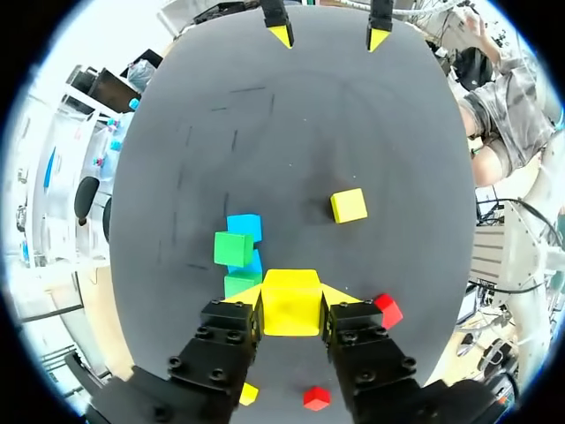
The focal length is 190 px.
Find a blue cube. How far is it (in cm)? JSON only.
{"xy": [244, 226], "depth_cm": 19.3}
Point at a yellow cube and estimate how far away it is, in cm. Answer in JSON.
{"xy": [291, 303], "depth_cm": 9.1}
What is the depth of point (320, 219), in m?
0.213
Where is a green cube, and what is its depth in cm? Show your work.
Pixel: (234, 248)
Edges: (231, 266), (235, 233)
Apparent span = sqrt((235 - 231)^2 + (266 - 233)^2) = 33 px
True span: about 3.1 cm
Depth = focal length * true span / apparent span = 190 * 3.1 / 33 = 17.8 cm
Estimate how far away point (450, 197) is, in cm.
19.4
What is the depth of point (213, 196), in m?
0.229
